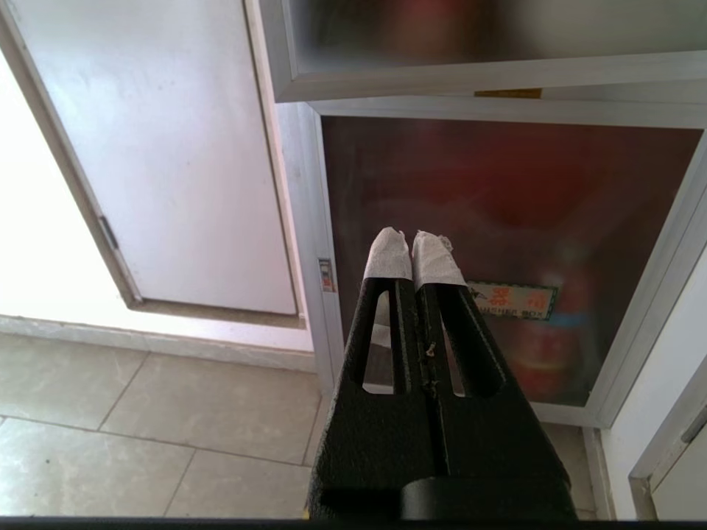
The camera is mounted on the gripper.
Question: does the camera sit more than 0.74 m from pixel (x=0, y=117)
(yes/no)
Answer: Yes.

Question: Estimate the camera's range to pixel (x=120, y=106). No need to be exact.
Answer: ~1.02 m.

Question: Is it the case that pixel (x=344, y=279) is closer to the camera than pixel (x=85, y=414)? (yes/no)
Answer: Yes.

